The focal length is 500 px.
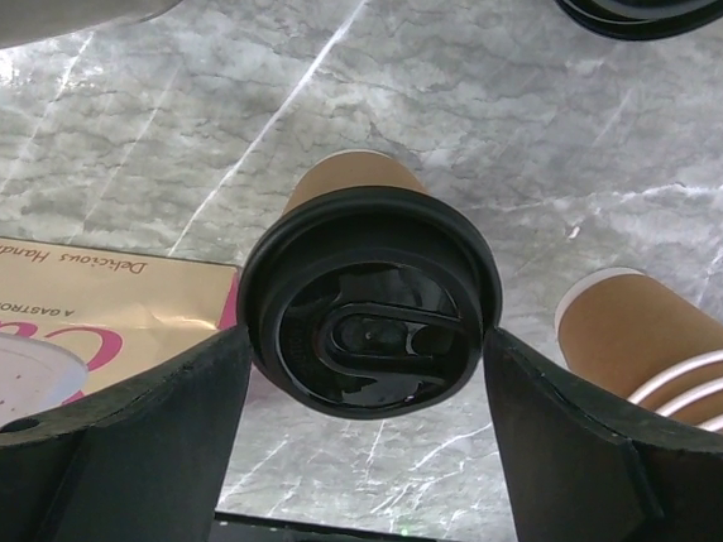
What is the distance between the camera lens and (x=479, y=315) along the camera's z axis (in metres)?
0.14

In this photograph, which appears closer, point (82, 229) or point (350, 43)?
point (350, 43)

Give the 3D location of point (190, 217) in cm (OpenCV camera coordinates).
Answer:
(-8.3, -2.6, 24.6)

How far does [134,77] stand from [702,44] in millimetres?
248

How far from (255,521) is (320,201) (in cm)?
32.1

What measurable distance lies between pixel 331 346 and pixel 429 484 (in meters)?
0.26

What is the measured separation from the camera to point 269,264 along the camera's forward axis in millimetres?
146

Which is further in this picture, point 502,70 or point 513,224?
point 513,224

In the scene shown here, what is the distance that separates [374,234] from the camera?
133 mm

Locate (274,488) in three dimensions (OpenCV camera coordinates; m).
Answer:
(-0.062, 0.156, 0.355)

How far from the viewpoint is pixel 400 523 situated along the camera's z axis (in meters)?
0.39

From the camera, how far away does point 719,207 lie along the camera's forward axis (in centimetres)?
25.7

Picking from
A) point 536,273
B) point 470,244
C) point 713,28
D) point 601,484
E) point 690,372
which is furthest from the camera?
point 536,273

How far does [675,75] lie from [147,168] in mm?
247

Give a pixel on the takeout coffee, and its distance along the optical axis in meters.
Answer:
(367, 300), 0.140 meters

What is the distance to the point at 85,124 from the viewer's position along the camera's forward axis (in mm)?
221

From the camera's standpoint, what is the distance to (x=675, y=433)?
0.07 metres

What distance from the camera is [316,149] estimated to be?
0.760ft
